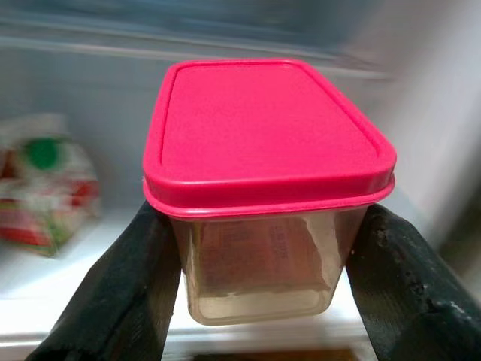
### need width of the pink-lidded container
Maybe 2.3 inches.

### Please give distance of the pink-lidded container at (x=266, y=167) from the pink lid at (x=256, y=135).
Approximately 0.7 inches.

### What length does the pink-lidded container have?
4.1 inches, roughly.

